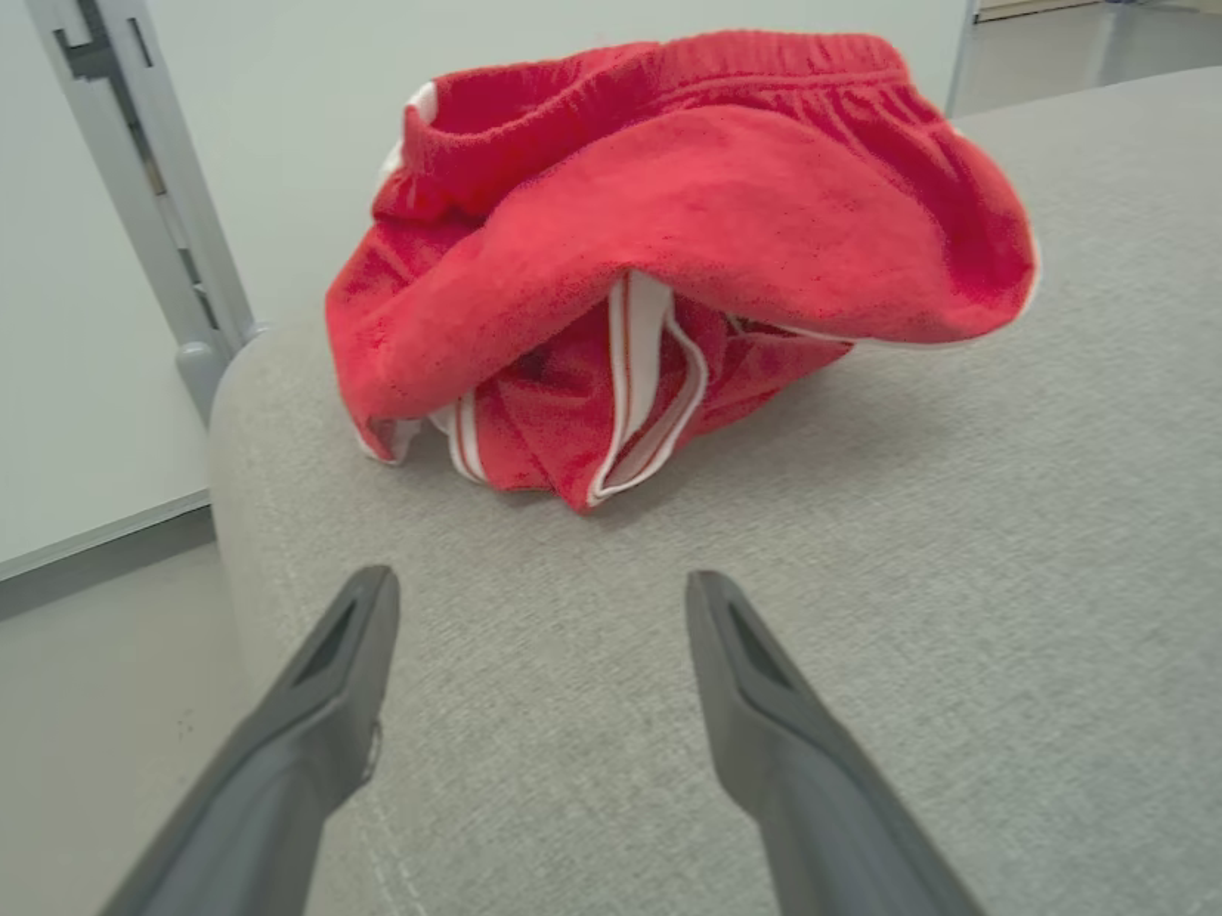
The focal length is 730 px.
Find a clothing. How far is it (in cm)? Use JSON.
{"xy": [674, 212], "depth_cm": 19.8}
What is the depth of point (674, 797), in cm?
18.2
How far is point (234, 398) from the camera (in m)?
0.427
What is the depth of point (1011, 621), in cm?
19.9
